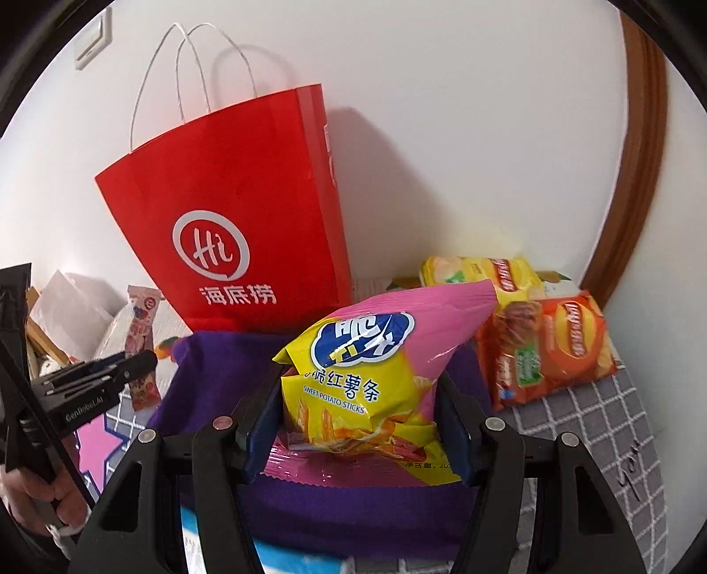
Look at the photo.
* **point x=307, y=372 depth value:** 4 inches
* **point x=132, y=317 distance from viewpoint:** 7 inches
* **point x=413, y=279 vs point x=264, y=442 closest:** point x=264, y=442
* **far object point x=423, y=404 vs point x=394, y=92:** point x=394, y=92
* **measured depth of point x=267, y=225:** 8 inches
